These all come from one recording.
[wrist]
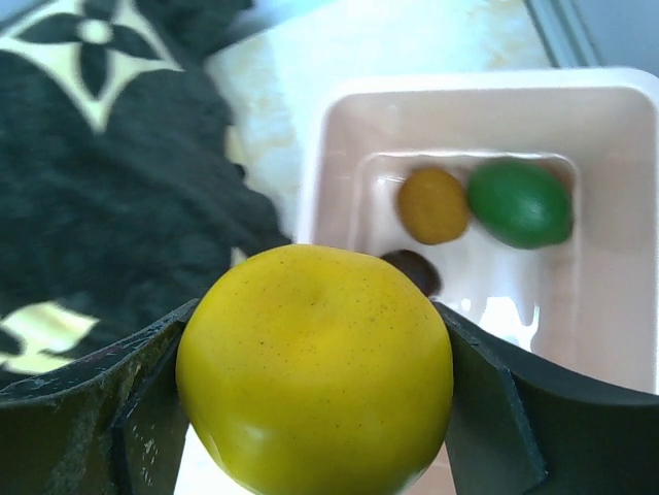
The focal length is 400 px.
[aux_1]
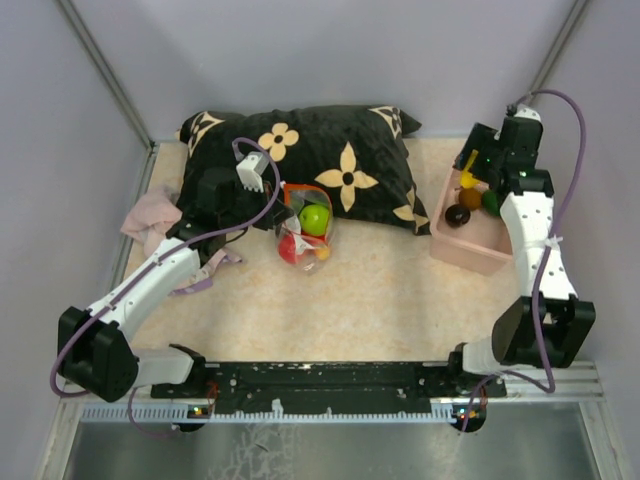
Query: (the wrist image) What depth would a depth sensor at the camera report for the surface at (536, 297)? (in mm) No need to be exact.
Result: 356
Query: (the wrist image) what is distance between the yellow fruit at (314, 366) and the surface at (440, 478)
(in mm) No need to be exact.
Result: 332
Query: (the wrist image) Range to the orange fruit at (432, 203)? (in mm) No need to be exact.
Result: 345
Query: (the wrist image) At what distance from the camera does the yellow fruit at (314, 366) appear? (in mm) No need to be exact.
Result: 88
